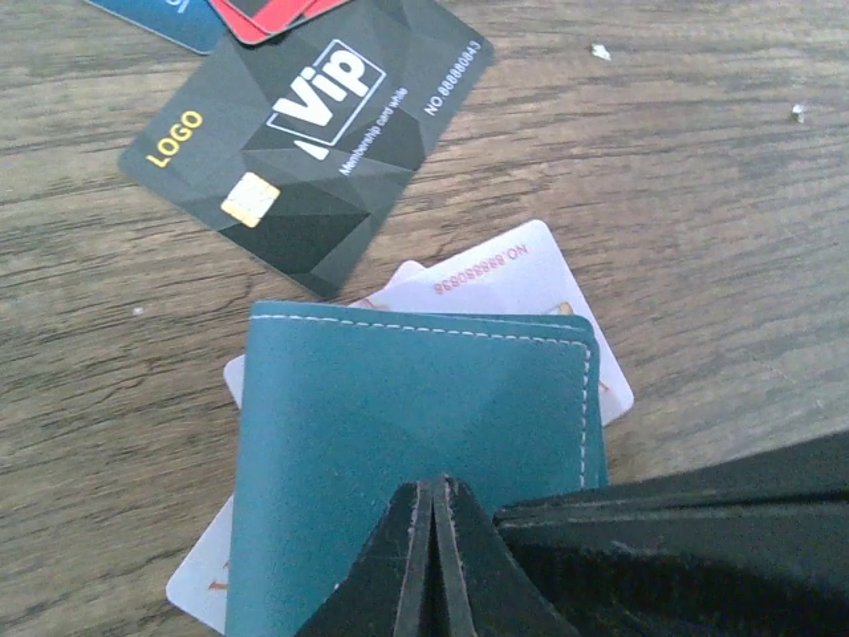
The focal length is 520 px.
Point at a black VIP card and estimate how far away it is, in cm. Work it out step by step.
Location: (289, 145)
Opposite edges: (217, 46), (411, 175)
Apparent size = sqrt((411 - 217)^2 + (175 - 46)^2) = 233 px
Actual size ≈ 5.3 cm
Distance = focal length * actual size / apparent size = 520 * 5.3 / 233 = 11.8 cm
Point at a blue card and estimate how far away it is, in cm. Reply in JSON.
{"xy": [190, 23], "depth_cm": 11.8}
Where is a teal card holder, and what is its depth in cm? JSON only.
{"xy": [366, 401], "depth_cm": 9.5}
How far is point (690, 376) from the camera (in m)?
0.141
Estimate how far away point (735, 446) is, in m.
0.141
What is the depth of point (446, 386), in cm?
9.9
